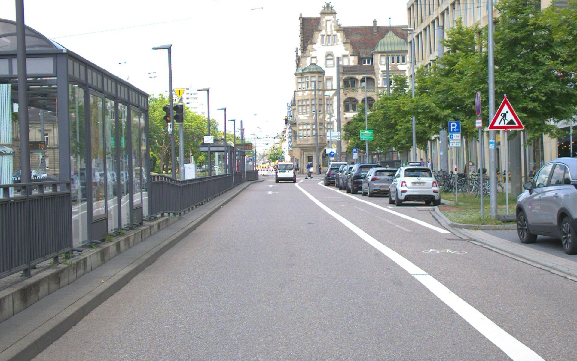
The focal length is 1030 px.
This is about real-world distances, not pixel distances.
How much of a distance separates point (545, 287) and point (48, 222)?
20.6 feet

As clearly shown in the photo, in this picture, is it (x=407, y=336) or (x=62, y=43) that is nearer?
(x=407, y=336)

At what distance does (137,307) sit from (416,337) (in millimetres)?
3270

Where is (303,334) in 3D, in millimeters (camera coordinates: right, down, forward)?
(150, 1414, 9307)

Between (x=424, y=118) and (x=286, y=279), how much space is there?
136ft

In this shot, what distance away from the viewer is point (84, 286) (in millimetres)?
11882

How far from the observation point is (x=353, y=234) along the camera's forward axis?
2298 centimetres

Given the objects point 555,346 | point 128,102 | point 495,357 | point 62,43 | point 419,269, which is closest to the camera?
point 495,357

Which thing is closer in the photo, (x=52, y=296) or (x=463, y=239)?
(x=52, y=296)

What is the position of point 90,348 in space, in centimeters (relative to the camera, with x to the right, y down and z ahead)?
(-164, 142, 859)

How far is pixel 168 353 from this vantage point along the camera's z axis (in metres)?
8.33

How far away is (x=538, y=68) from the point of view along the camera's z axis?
34790 mm

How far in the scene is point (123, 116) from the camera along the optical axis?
666 inches

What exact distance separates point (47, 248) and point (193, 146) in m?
20.3

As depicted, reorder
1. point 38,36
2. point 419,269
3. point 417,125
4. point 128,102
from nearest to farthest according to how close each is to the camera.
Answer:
point 38,36
point 419,269
point 128,102
point 417,125

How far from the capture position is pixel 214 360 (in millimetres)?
8054

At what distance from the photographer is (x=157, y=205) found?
2105cm

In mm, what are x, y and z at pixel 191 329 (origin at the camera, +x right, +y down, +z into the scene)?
(-871, 1391, 9462)

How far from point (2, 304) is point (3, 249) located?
766mm

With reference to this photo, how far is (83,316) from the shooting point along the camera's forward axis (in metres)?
9.82

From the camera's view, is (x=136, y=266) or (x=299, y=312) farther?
(x=136, y=266)

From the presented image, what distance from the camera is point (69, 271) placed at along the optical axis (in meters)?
11.5

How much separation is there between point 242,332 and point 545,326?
2.98 meters
